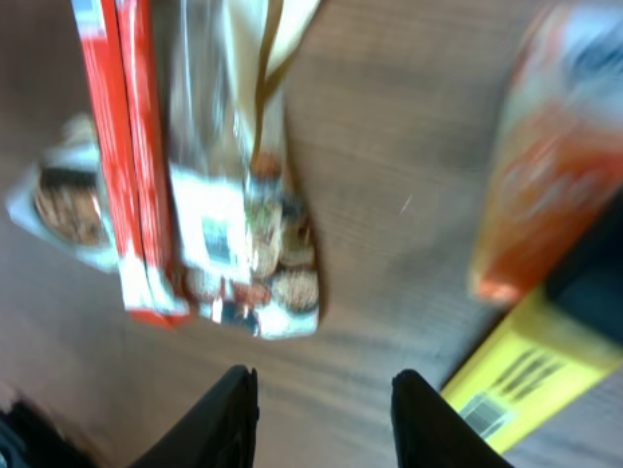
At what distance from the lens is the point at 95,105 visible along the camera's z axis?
0.157 metres

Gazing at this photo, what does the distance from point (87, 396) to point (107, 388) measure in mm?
30

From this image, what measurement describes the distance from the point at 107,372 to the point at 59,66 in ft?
0.601

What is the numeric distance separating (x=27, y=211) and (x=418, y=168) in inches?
6.65

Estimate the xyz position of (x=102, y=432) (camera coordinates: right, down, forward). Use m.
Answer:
(-0.142, 0.135, 0.300)

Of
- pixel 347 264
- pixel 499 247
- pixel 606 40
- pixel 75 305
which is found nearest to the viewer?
pixel 606 40

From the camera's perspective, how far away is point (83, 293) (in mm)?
275

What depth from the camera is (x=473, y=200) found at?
0.448 ft

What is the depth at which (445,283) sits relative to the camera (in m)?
0.147

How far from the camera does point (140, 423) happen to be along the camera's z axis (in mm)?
272

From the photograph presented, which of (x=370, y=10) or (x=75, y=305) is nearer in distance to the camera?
(x=370, y=10)

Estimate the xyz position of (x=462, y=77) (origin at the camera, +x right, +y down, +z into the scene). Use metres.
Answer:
(0.047, -0.048, 0.130)

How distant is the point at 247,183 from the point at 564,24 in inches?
3.99

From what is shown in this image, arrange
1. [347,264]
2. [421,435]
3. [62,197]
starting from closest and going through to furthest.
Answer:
[421,435]
[347,264]
[62,197]

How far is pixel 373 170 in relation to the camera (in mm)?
153

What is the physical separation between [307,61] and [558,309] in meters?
0.116

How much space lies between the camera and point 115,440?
0.292m

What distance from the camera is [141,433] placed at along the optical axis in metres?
0.273

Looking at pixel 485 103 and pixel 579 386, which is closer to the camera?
pixel 579 386

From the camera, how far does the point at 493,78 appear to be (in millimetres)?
126

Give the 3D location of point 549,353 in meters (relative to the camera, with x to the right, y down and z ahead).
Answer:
(0.057, 0.028, 0.101)

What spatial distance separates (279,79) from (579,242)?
0.117 metres
